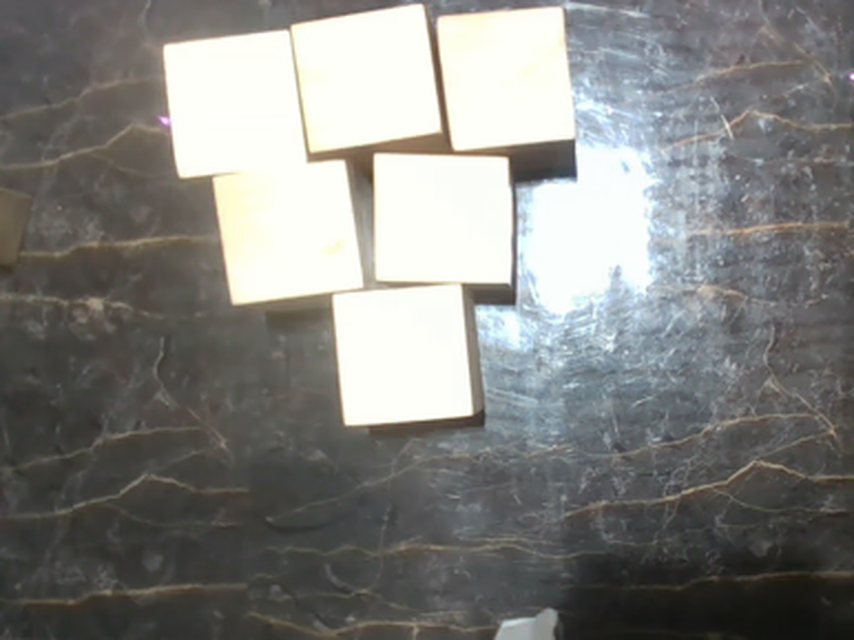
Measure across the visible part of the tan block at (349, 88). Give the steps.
Actual span ≈ 5.0 cm
Edge pixels: (302, 95), (435, 76)
Span in pixels = √((435 − 302)² + (95 − 76)²) = 134 px
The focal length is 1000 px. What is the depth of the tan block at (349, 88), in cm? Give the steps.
Depth = focal length × actual span / span in pixels = 1000 × 5.0 / 134 = 37.3 cm
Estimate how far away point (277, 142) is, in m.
0.373
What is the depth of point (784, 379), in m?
0.423
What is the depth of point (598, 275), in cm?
42.2
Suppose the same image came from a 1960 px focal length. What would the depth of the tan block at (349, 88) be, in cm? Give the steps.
Depth = focal length × actual span / span in pixels = 1960 × 5.0 / 134 = 73.1 cm
